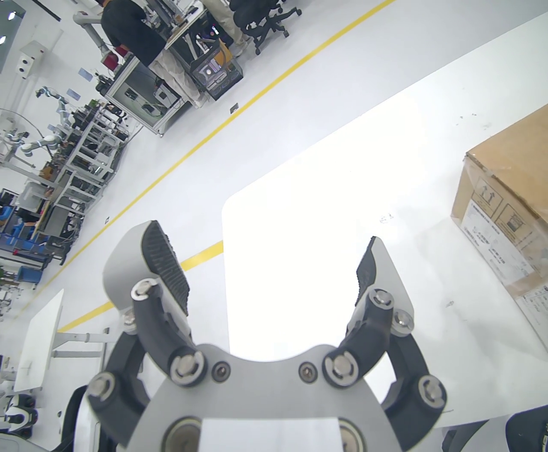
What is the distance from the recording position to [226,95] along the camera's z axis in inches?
92.19

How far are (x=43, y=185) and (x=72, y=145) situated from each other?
106.9 centimetres

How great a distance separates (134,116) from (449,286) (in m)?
3.696

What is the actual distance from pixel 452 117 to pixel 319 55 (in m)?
1.797

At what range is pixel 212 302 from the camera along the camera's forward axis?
4.421 ft

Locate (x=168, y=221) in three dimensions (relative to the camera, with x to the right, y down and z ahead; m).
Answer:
(-0.996, -0.062, 2.043)

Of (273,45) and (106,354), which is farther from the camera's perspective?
(273,45)

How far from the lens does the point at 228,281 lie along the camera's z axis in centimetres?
53.4

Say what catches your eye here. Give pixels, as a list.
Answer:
- box [510, 180]

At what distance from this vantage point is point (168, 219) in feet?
6.733

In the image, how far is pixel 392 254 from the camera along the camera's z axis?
354mm

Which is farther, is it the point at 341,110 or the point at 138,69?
the point at 138,69

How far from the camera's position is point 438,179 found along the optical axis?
352 mm

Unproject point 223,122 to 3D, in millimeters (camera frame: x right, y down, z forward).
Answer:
(-456, -1118, 2139)

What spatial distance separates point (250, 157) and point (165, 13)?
204.9 centimetres

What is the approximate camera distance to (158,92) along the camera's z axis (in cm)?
261.8

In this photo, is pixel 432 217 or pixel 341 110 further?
pixel 341 110

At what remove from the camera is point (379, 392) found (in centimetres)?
29.1
